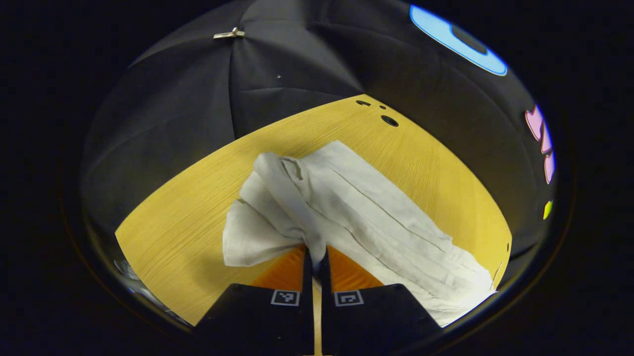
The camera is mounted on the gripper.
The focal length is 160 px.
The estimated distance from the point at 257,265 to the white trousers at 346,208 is 10.2 centimeters.
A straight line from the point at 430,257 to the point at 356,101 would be 44.0 centimeters long.
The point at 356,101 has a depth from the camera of 38.4 centimeters.
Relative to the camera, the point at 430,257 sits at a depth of 13.4 centimeters.
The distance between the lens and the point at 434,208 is 20.0 centimeters.
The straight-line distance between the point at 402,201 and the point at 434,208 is 8.4 centimeters.
